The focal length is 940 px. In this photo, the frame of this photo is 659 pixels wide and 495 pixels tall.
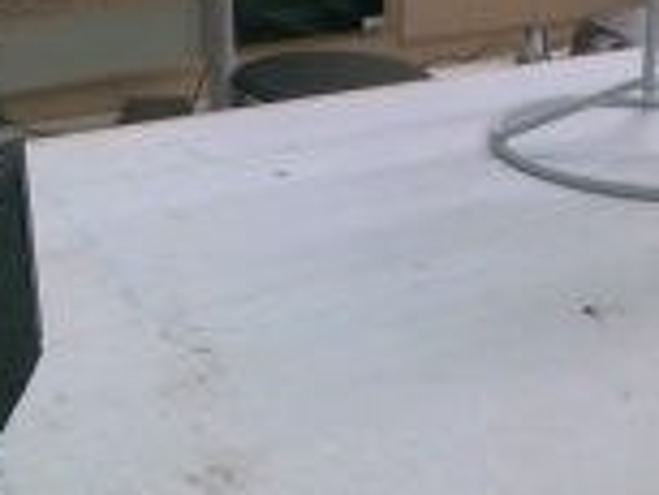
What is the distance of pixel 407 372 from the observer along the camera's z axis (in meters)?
0.26

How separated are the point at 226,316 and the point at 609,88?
0.31 metres

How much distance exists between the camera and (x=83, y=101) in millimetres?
2636

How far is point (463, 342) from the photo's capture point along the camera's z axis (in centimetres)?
27.0

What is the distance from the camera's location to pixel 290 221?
1.146 ft

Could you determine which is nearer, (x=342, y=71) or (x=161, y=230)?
(x=161, y=230)

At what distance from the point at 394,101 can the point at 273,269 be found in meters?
0.21

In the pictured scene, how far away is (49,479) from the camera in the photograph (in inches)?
8.46

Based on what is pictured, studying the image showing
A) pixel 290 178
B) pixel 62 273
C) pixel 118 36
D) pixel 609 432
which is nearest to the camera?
pixel 609 432

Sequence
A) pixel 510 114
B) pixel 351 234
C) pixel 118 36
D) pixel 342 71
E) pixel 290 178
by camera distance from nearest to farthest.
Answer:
pixel 351 234 → pixel 290 178 → pixel 510 114 → pixel 342 71 → pixel 118 36

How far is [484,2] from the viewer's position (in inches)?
125.14

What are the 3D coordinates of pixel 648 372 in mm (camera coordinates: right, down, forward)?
(85, 33, 256)

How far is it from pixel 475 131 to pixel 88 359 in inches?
9.79

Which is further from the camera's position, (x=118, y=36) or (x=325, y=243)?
(x=118, y=36)

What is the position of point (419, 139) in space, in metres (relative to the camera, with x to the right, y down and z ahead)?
(0.042, -0.051, 0.436)

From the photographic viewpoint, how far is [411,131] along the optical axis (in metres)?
0.45

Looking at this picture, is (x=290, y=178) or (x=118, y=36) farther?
(x=118, y=36)

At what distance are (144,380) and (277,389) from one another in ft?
0.12

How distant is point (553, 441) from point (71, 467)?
0.11 m

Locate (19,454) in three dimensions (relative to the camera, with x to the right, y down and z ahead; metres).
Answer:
(-0.073, 0.048, 0.223)

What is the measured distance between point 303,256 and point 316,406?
9.1cm

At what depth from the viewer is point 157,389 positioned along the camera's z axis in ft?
0.81

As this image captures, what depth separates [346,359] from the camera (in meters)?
0.26
